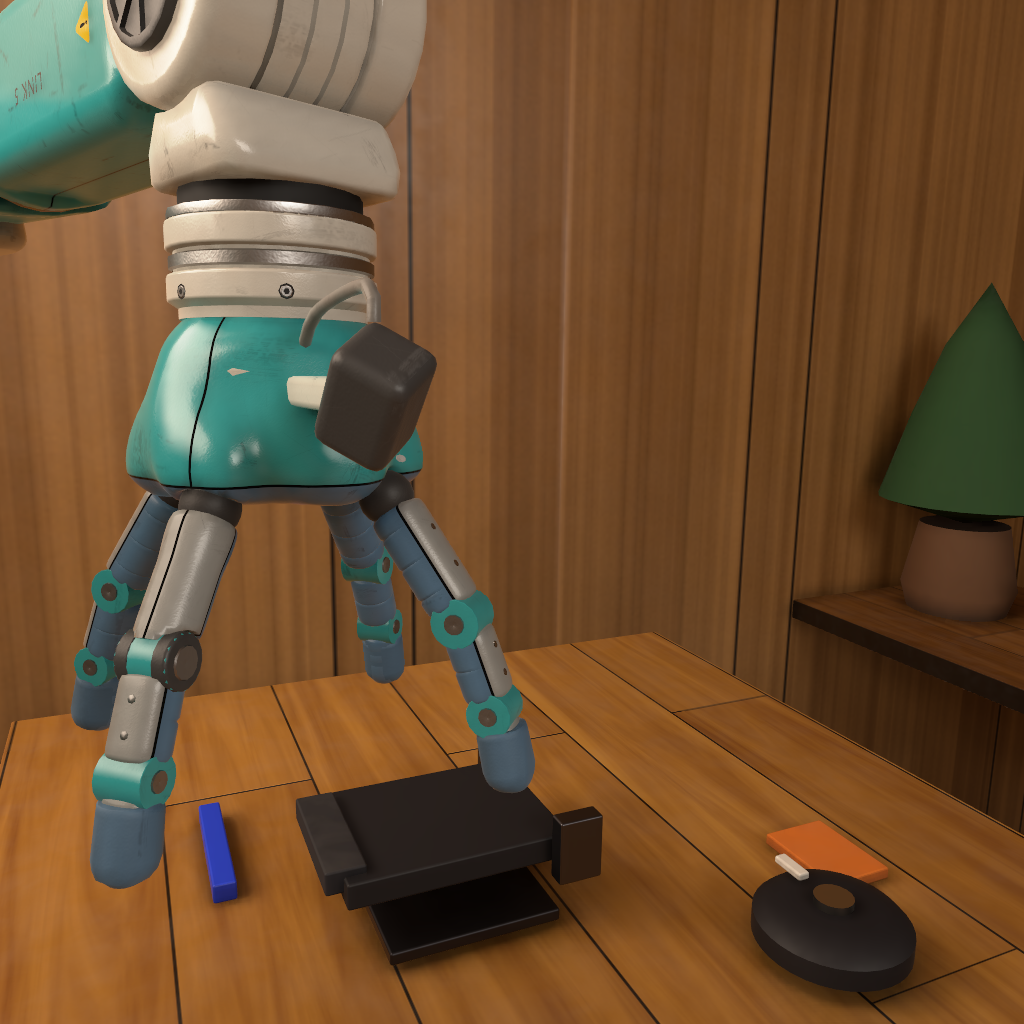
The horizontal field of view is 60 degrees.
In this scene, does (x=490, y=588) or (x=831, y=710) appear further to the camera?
(x=831, y=710)

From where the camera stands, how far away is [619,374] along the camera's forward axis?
162.0cm

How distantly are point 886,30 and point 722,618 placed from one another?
1198 mm

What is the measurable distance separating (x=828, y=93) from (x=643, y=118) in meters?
0.419

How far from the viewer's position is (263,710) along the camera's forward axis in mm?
1031

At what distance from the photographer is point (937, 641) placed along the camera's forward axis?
5.366 feet

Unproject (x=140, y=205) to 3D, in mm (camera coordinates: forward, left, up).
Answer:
(1258, 529, 436)

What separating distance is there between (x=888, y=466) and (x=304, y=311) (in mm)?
1907

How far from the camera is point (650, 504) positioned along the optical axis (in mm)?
1699

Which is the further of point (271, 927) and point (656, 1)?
point (656, 1)

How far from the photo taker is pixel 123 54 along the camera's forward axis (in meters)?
0.240

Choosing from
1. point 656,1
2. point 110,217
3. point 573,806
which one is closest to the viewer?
point 573,806

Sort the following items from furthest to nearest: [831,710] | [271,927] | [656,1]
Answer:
[831,710], [656,1], [271,927]

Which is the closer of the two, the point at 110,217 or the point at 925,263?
the point at 110,217

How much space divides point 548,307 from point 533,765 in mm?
1351

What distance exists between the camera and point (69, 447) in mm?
1277

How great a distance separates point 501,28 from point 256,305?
1.387 m

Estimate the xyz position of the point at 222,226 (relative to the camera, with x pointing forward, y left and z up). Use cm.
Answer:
(23.0, 7.5, 7.4)

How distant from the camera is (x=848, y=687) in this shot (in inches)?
78.91

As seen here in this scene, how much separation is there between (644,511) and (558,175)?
2.060 ft

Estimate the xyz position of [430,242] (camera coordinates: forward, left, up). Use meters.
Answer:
(1.435, 0.132, 0.438)

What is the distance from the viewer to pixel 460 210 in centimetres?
144.6

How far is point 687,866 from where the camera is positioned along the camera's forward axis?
28.94 inches
